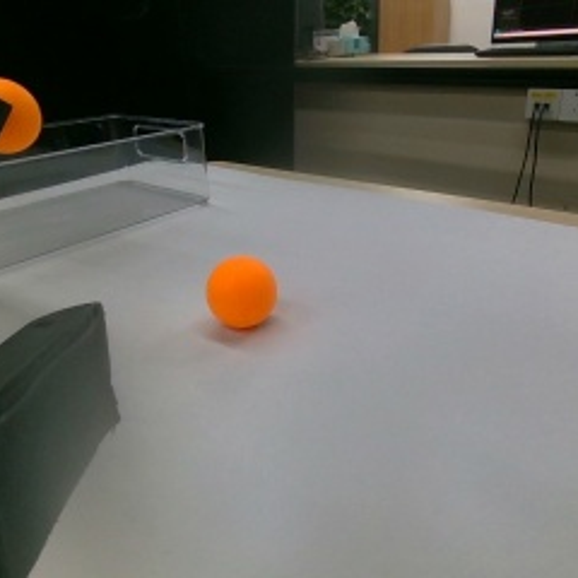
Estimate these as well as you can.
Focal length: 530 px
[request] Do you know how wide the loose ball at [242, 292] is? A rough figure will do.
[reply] The real-world width of the loose ball at [242, 292] is close to 4 centimetres.
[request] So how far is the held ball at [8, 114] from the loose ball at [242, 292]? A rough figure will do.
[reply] The actual distance between the held ball at [8, 114] and the loose ball at [242, 292] is close to 15 centimetres.
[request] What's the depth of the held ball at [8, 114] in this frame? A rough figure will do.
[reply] The distance from the camera to the held ball at [8, 114] comes out to 27 centimetres.
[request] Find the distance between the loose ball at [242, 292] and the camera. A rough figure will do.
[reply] From the lens, the loose ball at [242, 292] is about 28 centimetres away.
